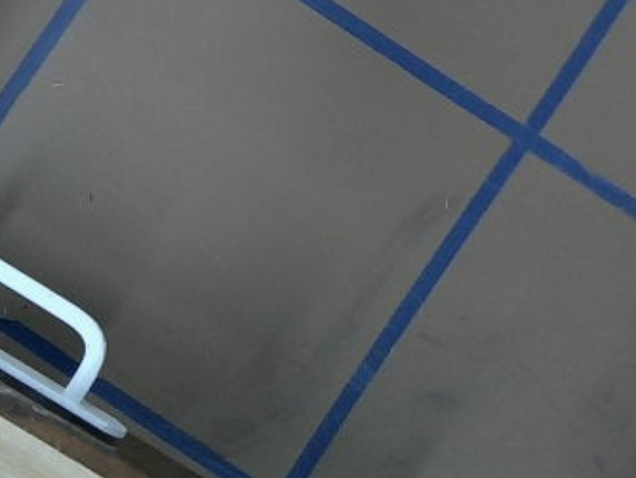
So how far away from us is the surface at x=284, y=296 in this picture? Reply in plain English.
The surface at x=284, y=296 has a depth from the camera of 0.480 m.
camera to the surface at x=522, y=374 distance pls
Reply in plain English.
The estimated depth of the surface at x=522, y=374 from the camera is 0.489 m.
does the camera sit more than 0.98 m from the surface at x=90, y=141
No.
How much is the distance from the surface at x=56, y=39 to the surface at x=522, y=374? Reply in plain English.
The distance of the surface at x=56, y=39 from the surface at x=522, y=374 is about 0.313 m.
the depth at the surface at x=543, y=277? Reply in plain English.
The camera sees the surface at x=543, y=277 at a depth of 0.491 m.
what is distance between the surface at x=90, y=141 and the surface at x=307, y=258
Reply in plain English.
Between the surface at x=90, y=141 and the surface at x=307, y=258, the distance is 0.135 m.
Please tell me the depth of the surface at x=56, y=39 as seen from the camera. Reply in plain English.
Along the camera's viewing axis, the surface at x=56, y=39 is 0.472 m out.
